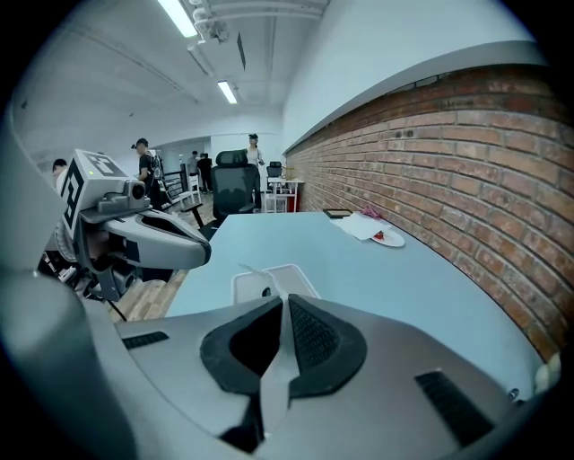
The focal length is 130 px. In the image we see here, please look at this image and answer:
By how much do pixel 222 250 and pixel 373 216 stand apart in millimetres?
709

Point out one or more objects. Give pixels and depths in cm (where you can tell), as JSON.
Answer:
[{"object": "white plate", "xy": [391, 238], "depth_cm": 43.0}, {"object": "thin white tissue", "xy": [273, 365]}, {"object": "light blue tabletop", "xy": [385, 288], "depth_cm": 24.3}, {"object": "flat white rectangular tissue box", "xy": [300, 280]}, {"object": "red brick wall", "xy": [430, 179]}]

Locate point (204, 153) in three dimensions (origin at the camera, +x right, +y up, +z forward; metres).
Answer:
(-2.905, 2.591, 3.846)

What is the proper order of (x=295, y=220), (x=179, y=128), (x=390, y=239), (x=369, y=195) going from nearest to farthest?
1. (x=390, y=239)
2. (x=295, y=220)
3. (x=369, y=195)
4. (x=179, y=128)

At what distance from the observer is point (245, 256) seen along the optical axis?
0.35 metres

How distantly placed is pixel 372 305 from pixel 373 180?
738mm

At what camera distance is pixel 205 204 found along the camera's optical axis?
3.44 m

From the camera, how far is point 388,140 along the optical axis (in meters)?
0.54

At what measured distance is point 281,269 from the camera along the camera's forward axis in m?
0.24

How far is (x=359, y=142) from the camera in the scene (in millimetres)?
771

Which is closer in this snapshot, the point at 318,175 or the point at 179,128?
the point at 318,175

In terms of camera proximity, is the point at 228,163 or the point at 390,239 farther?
the point at 228,163

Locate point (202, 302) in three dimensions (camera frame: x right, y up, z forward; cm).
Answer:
(-16.1, -13.8, 20.9)

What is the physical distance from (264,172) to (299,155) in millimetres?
1808

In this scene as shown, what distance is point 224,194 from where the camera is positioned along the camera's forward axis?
1.30 metres

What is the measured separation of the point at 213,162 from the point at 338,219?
4811 millimetres

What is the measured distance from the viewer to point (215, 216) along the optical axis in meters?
1.36

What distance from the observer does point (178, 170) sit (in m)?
3.85
